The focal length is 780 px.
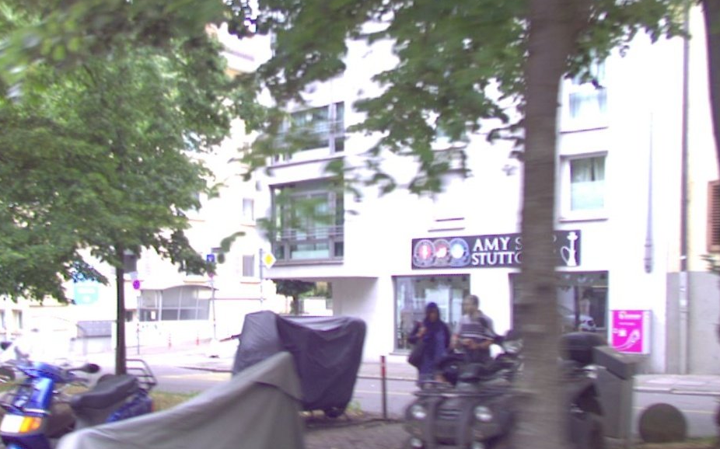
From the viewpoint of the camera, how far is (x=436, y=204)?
2074 cm

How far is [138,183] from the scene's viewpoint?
12.7m

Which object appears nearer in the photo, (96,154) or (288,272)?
(96,154)

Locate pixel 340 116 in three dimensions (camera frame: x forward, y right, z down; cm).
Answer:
(374, -10, -49)

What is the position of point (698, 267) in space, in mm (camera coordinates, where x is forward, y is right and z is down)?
(16879, 6932, 924)

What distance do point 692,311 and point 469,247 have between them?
5322mm

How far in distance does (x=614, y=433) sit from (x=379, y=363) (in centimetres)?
367

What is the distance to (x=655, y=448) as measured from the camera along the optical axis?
291 inches

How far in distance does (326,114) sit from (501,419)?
295 cm

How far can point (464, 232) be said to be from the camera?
2005 cm

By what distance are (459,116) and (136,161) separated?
28.1 ft

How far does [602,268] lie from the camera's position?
18.0 m

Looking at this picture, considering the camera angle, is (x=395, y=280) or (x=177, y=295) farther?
(x=177, y=295)

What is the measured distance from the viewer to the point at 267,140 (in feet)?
11.6

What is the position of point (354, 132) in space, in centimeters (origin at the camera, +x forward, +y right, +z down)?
(348, -3, -39)

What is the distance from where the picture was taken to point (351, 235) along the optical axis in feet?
68.4

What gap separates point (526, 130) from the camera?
336cm

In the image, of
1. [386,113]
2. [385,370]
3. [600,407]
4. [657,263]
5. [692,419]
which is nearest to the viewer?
[386,113]

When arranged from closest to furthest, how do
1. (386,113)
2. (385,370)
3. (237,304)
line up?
(386,113)
(385,370)
(237,304)

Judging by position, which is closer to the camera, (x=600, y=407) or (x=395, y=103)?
(x=395, y=103)

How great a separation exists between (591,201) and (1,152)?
13.5m

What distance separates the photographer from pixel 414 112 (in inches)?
137

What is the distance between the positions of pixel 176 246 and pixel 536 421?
24.5 ft
